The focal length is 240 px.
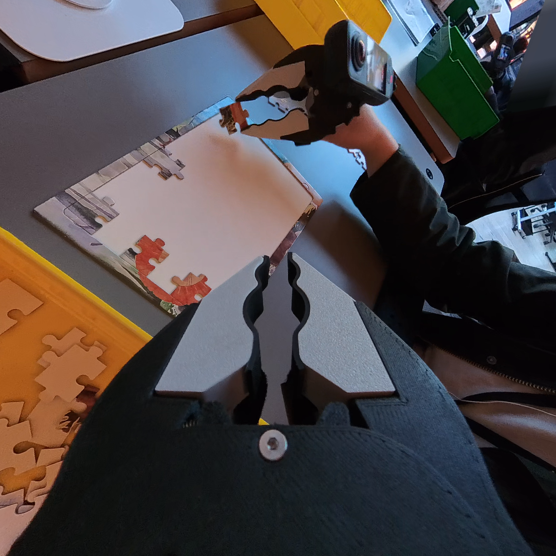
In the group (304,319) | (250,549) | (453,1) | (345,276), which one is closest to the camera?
(250,549)

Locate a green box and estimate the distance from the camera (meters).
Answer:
(452, 82), 0.695 meters

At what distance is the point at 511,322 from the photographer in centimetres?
36.6

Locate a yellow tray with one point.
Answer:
[72, 302]

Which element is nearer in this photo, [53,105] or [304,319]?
[304,319]

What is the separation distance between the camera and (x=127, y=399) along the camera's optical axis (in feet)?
0.21

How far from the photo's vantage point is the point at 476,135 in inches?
31.33

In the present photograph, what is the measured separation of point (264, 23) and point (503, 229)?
13.334 ft

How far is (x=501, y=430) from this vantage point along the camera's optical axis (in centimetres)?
31.2

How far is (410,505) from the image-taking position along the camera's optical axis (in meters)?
0.04

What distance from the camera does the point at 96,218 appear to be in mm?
240

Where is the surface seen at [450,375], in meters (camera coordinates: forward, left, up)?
(0.393, -0.288, -0.162)

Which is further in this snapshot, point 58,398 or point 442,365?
point 442,365

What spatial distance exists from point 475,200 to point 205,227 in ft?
4.39

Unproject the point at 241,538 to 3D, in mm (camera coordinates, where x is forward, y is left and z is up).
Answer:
(39, 6, -42)

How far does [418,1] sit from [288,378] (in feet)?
4.32

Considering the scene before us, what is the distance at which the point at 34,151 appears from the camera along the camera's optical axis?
22.8 centimetres

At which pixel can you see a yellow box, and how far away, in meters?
[319,15], 0.421 meters

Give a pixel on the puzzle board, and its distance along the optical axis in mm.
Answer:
(195, 203), 297 mm

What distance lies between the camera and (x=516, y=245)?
3.25 metres

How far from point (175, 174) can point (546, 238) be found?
5588 millimetres
